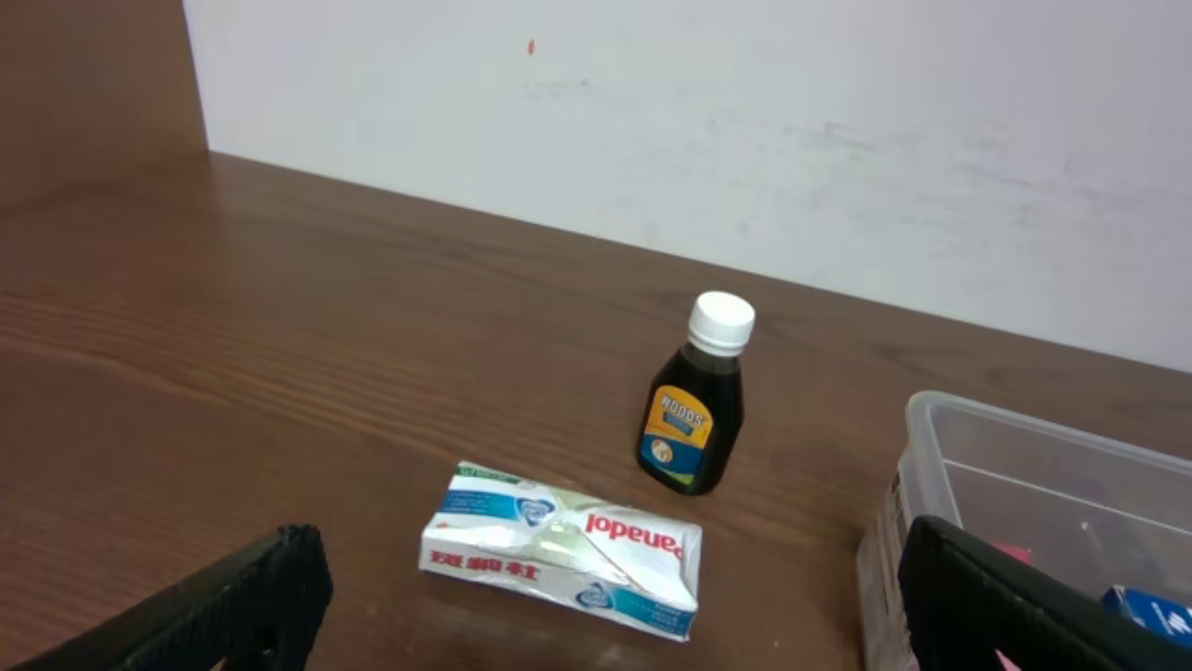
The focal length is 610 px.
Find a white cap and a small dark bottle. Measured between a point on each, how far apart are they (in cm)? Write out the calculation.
White cap: pixel (717, 327), depth: about 29.0 cm
Small dark bottle: pixel (693, 418), depth: about 31.4 cm
Offset in the image plane: about 4.8 cm
Depth offset = 31.4 - 29.0 = 2.4 cm
Distance = sqrt(offset in the image plane^2 + depth offset^2) = sqrt(4.8^2 + 2.4^2) = 5.4 cm
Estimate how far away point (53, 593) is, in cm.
24.2
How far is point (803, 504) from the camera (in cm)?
35.0
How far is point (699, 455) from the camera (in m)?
0.324
